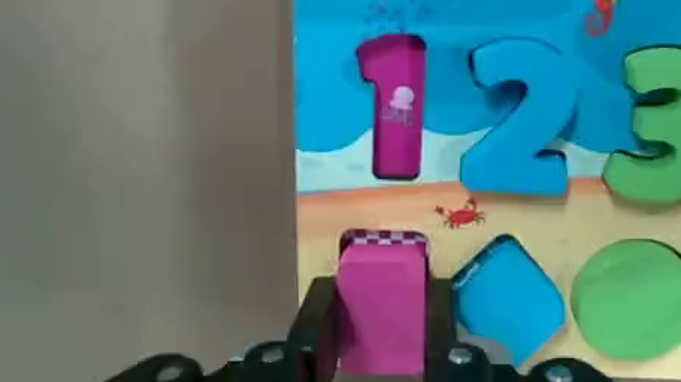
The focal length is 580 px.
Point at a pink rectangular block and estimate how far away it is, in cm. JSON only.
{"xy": [380, 278], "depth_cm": 15.1}
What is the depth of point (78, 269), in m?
0.172
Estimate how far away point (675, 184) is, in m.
0.156
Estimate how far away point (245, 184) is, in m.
0.166
